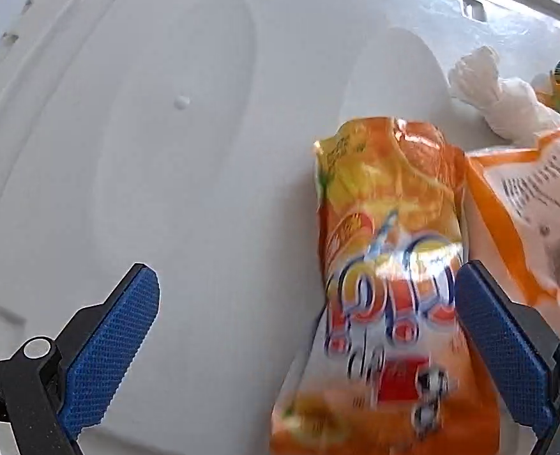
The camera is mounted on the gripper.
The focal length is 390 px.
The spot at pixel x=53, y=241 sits 0.16 m from the camera.
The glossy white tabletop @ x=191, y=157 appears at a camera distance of 0.18 m.
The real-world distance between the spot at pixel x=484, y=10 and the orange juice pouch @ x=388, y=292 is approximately 0.25 m.
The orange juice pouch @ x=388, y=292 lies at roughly 0.13 m from the camera.
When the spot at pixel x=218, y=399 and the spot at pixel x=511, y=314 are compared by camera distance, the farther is the spot at pixel x=218, y=399.
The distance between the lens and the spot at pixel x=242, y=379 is 0.15 m.
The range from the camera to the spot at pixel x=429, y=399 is 0.12 m.
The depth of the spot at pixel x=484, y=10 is 0.24 m.
